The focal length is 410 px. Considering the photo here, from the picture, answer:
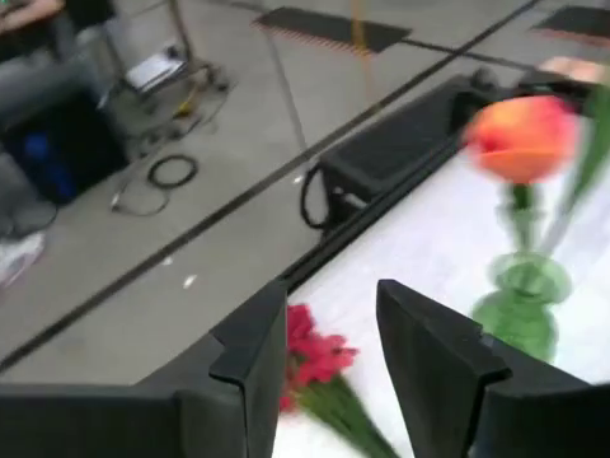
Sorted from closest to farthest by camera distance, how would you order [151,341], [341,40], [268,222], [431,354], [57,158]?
[431,354], [151,341], [268,222], [57,158], [341,40]

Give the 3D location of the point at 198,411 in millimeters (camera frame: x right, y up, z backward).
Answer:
(-10, -18, -39)

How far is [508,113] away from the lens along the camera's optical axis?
168mm

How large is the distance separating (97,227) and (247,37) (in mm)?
2249

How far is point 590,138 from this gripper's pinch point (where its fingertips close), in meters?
0.241

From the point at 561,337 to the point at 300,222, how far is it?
1.459 metres

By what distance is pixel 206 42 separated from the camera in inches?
141.27

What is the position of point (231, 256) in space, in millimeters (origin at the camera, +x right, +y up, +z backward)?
(-316, -117, -1765)

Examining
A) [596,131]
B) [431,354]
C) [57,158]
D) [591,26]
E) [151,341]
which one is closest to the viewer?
[431,354]

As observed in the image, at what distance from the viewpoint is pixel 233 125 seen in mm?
2531

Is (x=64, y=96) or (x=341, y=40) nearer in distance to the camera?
(x=64, y=96)

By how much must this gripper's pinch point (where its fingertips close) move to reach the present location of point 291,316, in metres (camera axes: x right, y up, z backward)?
(-0.021, -0.068, -0.308)

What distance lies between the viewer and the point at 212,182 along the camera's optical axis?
216.4cm

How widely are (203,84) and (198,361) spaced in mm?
3235

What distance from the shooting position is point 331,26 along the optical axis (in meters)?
3.333

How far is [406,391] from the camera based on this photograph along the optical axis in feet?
0.285

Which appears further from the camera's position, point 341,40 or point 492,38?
point 341,40

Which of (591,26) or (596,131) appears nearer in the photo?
(596,131)

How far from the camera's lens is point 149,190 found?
7.215ft

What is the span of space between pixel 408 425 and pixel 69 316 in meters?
1.890

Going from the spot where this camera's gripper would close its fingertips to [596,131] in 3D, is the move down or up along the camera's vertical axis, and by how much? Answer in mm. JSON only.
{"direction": "up", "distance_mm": 80}

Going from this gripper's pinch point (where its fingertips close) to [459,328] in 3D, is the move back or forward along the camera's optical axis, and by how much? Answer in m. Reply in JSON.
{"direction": "back", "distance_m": 0.033}

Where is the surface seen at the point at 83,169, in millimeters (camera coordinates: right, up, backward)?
(-1232, 328, -2243)

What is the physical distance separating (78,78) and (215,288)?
140.1 centimetres

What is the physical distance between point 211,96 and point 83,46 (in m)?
0.828

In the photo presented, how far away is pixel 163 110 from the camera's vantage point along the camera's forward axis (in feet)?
9.324

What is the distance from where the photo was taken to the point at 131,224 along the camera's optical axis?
6.628 ft
